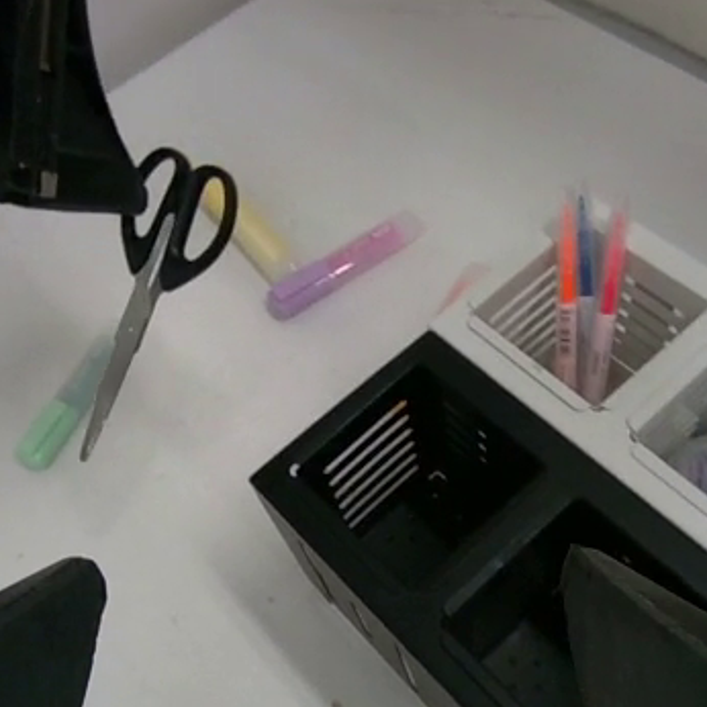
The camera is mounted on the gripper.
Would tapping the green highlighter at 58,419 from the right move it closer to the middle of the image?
no
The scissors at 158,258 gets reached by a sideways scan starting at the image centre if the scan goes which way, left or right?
left
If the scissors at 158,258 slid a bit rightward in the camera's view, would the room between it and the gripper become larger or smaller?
smaller
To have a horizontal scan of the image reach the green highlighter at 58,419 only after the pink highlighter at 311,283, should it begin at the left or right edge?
right
